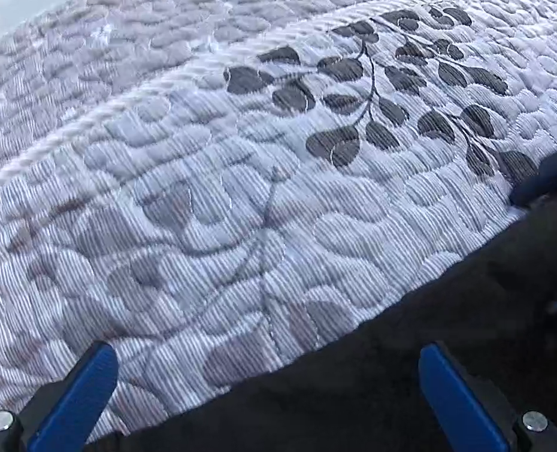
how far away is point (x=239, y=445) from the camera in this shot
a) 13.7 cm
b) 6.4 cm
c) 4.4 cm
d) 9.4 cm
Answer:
d)
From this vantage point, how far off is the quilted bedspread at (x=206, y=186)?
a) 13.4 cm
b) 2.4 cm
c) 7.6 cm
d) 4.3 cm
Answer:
a)
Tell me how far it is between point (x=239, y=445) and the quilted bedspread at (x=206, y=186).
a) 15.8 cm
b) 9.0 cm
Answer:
b)
